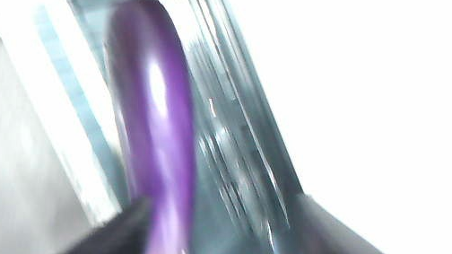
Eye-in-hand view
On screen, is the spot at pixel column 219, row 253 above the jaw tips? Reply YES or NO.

NO

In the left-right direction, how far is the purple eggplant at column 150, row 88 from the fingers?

left 3.3 cm

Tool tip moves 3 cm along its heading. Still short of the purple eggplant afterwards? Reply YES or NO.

YES

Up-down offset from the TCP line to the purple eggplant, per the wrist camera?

up 1.8 cm

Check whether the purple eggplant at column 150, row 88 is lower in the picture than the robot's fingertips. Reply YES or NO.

NO

